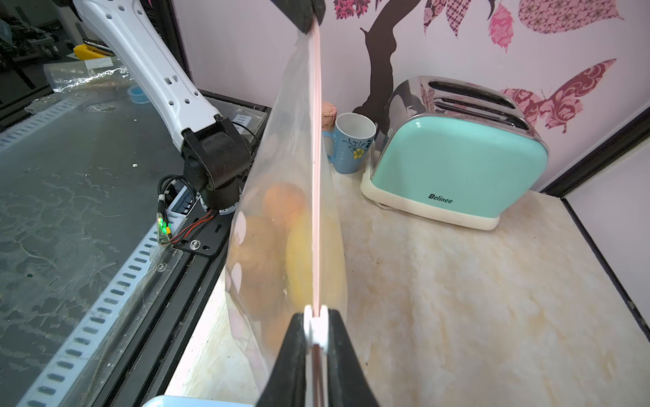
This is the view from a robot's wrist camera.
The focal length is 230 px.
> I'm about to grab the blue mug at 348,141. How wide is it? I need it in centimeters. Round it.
Around 7 cm.
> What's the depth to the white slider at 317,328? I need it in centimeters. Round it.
Around 8 cm.
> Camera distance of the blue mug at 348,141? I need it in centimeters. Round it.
Around 43 cm.
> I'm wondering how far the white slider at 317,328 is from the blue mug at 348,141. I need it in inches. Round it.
Around 15 in.
